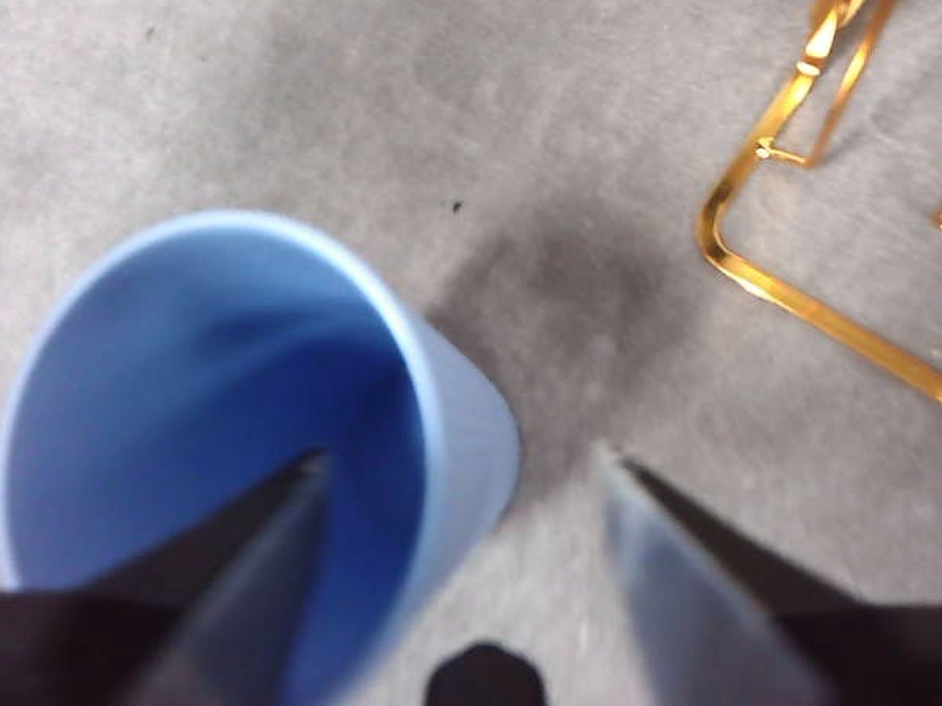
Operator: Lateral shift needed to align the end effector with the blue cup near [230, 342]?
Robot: left by 5.5 cm
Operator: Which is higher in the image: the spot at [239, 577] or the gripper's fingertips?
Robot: the gripper's fingertips
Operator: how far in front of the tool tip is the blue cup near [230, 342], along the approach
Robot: 3.9 cm
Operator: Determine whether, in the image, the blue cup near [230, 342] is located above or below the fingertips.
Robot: above
